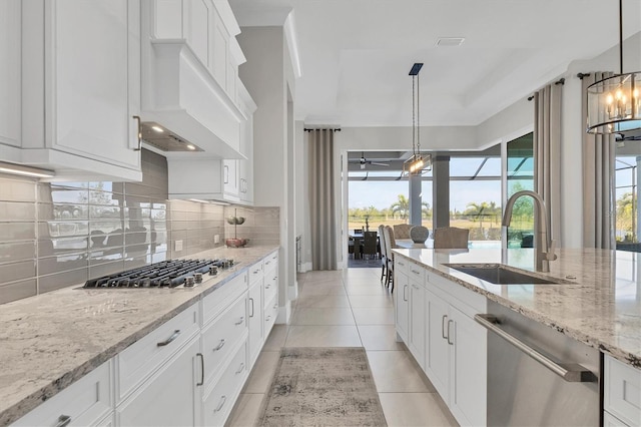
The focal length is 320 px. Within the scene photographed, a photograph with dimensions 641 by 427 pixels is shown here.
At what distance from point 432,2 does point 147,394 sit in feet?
12.3

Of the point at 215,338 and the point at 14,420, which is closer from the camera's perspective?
the point at 14,420

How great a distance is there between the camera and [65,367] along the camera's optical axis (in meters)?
0.69

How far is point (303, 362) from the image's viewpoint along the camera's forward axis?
2.66 m

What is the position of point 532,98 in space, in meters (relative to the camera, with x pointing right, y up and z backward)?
(3.46, 1.87, -5.27)

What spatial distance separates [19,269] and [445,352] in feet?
6.66

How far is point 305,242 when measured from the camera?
7078mm

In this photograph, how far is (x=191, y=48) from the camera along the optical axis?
58.6 inches

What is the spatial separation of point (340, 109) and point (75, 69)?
19.7 ft

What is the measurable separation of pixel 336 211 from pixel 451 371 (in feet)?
18.0

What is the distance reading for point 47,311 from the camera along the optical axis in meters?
1.10

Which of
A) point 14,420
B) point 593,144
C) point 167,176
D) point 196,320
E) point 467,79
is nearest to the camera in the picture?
point 14,420

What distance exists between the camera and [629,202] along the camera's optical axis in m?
4.12

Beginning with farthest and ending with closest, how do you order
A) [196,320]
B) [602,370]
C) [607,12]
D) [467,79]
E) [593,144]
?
[467,79]
[593,144]
[607,12]
[196,320]
[602,370]

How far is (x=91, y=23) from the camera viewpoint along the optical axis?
1.12 metres

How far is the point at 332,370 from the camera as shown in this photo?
253cm

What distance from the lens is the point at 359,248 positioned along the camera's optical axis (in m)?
9.27

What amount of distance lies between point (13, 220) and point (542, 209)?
2417 mm

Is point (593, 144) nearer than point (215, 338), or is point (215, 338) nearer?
point (215, 338)

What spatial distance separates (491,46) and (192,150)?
3809mm

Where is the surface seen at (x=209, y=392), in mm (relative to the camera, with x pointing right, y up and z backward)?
(-509, -821, -1483)

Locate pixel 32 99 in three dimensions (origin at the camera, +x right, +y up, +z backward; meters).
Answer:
(-0.84, 0.33, -0.94)
